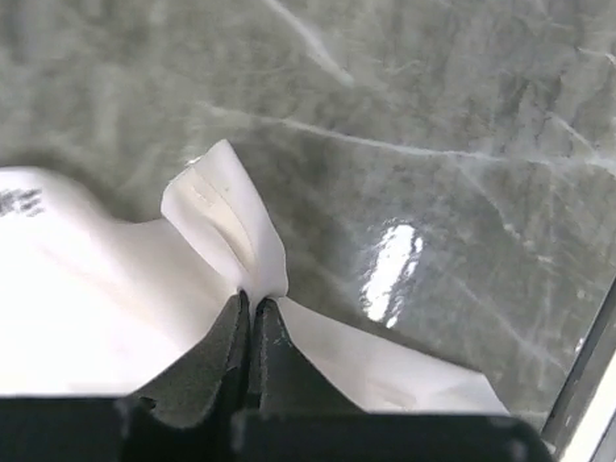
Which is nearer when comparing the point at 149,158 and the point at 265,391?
the point at 265,391

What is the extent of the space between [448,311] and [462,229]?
1.13 inches

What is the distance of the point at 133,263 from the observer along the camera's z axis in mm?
173

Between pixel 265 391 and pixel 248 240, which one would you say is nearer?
pixel 265 391

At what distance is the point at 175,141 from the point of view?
0.555 feet

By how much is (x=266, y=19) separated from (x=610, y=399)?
175 millimetres

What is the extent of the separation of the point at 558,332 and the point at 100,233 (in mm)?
161

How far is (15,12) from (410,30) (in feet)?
0.41

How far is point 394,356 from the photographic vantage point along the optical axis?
7.10 inches

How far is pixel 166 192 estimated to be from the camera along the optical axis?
159mm

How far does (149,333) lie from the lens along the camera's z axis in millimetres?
176

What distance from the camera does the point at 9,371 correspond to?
0.17 m

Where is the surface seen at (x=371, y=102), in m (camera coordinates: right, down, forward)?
(0.020, -0.041, 0.167)

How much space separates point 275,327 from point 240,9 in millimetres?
103

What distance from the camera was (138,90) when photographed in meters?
0.17

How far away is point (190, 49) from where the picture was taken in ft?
0.54

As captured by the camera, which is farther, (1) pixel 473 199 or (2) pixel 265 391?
(1) pixel 473 199

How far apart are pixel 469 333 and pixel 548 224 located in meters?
0.04

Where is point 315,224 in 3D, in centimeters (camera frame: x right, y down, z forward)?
(0.2, -0.2, 17.4)

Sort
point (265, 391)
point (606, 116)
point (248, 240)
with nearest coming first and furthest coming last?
point (265, 391) → point (248, 240) → point (606, 116)

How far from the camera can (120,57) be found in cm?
16.4

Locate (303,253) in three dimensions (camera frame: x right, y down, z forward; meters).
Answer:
(-0.002, 0.008, 0.176)

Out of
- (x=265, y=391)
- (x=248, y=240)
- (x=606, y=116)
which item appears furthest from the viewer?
(x=606, y=116)
